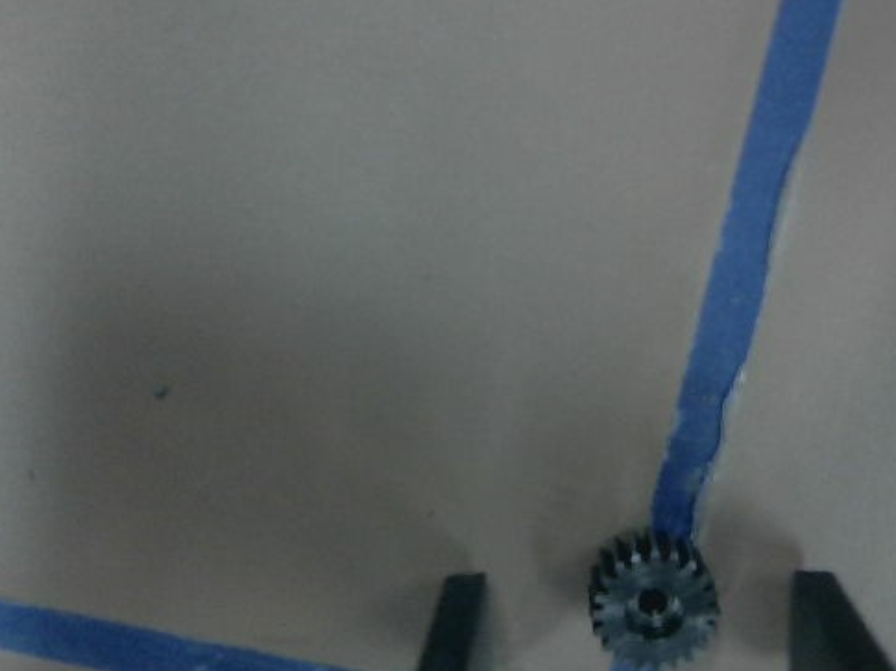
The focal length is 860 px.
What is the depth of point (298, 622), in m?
0.156
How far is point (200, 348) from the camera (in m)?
0.149
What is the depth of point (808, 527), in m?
0.154
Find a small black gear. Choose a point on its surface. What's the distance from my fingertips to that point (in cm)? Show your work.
Where the fingertips would meet: pixel (638, 617), depth ≈ 16.0 cm
Small black gear: pixel (651, 594), depth ≈ 14.9 cm
Ahead = object depth − fingertip depth = 14.9 − 16.0 = -1.1 cm
Right of the fingertips ≈ 0.1 cm
Down from the fingertips ≈ -0.8 cm
Total distance = √(ahead² + right² + down²) = √((-1.1)² + 0.1² + (-0.8)²) = 1.4 cm
